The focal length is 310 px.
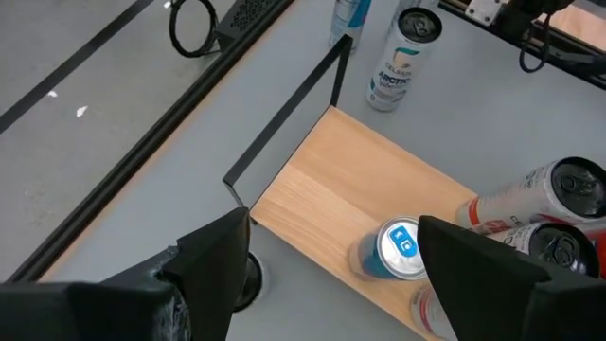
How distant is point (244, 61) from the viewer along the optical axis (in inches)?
20.06

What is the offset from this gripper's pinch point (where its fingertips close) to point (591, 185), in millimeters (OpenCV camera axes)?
(227, -9, 142)

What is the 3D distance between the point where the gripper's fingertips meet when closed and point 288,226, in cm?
27.3

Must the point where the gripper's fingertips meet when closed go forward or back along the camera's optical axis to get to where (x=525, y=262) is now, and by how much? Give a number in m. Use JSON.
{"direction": "back", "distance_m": 0.043}

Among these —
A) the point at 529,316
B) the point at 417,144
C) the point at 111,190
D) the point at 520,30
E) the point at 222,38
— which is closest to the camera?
the point at 529,316

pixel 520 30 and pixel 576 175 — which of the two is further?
pixel 520 30

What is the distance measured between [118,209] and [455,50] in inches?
23.53

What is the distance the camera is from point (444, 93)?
50.8 centimetres

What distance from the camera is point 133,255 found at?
39.4 centimetres

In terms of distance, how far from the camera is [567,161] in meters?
0.261

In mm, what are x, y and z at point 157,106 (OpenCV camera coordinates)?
(-681, -307, 1406)

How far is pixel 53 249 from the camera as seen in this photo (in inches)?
15.15

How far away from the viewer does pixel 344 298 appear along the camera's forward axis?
39.1 centimetres

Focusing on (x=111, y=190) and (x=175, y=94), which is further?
(x=175, y=94)

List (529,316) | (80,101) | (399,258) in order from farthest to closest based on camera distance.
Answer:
(80,101), (399,258), (529,316)

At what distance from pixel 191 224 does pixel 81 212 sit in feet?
0.473

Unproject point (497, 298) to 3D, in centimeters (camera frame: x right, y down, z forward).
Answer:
(4.3, 2.8, 6.8)

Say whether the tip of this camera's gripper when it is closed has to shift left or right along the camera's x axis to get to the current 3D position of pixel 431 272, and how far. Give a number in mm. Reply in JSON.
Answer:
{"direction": "right", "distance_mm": 30}

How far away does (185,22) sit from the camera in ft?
5.043

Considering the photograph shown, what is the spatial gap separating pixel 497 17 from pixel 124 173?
2.201ft

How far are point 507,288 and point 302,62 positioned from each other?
499mm

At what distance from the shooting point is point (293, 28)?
53.6 centimetres

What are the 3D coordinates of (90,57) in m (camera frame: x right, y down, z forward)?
(-1.054, -0.568, 1.486)

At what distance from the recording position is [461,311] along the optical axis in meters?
0.082

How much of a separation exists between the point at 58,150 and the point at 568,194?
5.524 ft

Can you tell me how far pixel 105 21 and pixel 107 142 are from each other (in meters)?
0.704

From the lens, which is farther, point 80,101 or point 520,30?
point 80,101
